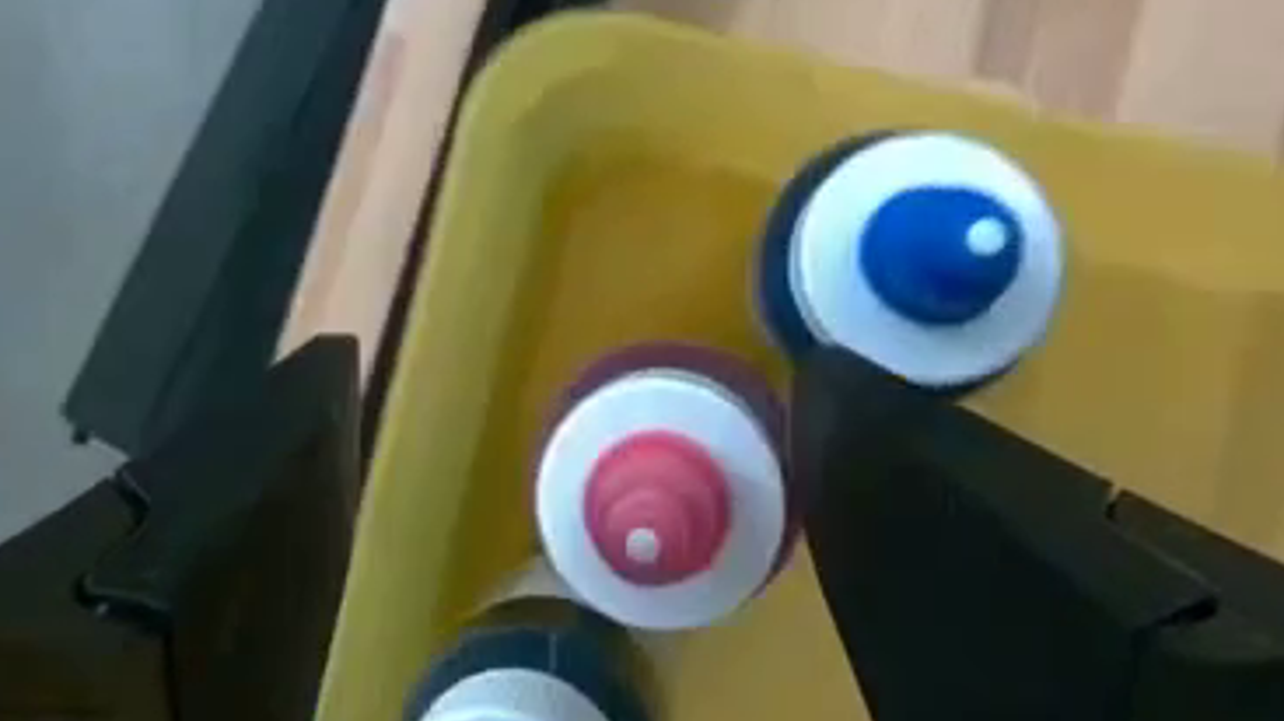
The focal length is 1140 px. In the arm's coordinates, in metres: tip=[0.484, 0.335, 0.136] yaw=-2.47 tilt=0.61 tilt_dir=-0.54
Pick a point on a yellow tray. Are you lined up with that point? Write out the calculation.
Yellow tray: at (1219, 320)
Where the gripper would land if lowered straight down: (620, 406)
Offset right in the image ≈ 0.093 m
Offset up in the image ≈ 0.016 m
Image right, in the arm's axes = (cos(yaw), sin(yaw)) = (cos(-2.47), sin(-2.47)) = (-0.783, -0.622)
Image up, in the arm's axes = (-sin(yaw), cos(yaw)) = (0.622, -0.783)
Move = offset right · image right + offset up · image up = 0.093 · (-0.783, -0.622) + 0.016 · (0.622, -0.783) = (-0.063, -0.070) m
New position = tip + move = (0.484, 0.335) + (-0.063, -0.070) = (0.421, 0.265) m
Length of the move = √((-0.063)² + (-0.070)²) = 0.094 m
Lined up (within 0.02 m)? 0.094 ≥ 0.02, so no
